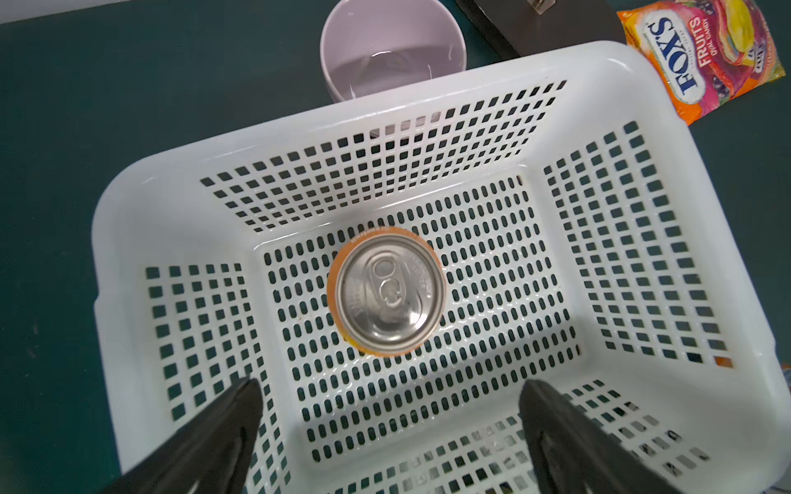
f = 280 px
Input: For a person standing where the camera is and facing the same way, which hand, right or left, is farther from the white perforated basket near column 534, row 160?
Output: left
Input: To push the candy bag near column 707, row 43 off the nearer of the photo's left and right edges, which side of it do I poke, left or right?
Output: left
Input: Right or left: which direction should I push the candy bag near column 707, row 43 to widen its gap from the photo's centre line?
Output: right
